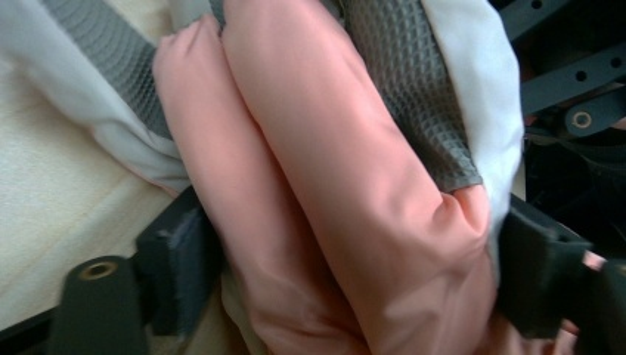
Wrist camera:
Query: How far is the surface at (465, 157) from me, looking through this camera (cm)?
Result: About 6.5 cm
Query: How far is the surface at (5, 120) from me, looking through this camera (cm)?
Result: About 8.1 cm
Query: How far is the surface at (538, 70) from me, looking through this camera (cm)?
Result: About 11.0 cm
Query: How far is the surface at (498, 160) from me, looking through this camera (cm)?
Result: About 6.6 cm
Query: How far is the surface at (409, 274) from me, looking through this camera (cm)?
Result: About 6.0 cm
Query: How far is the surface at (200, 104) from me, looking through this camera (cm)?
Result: About 6.9 cm
